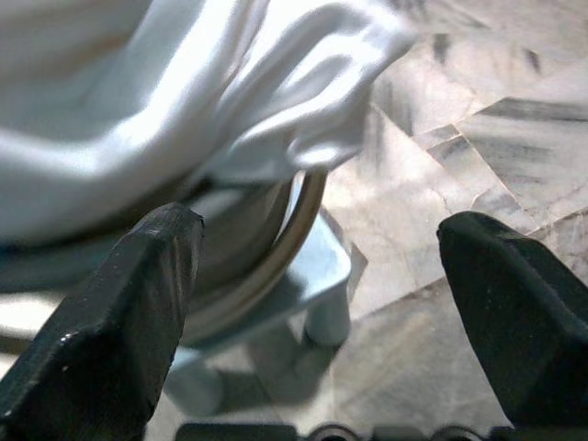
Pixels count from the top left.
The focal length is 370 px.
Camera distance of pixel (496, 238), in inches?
3.1in.
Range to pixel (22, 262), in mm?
151mm.
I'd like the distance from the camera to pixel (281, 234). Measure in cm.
32.0cm.
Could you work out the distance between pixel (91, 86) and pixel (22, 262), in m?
0.076m.
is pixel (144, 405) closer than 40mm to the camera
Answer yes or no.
No.
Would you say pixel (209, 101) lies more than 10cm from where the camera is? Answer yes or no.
Yes.
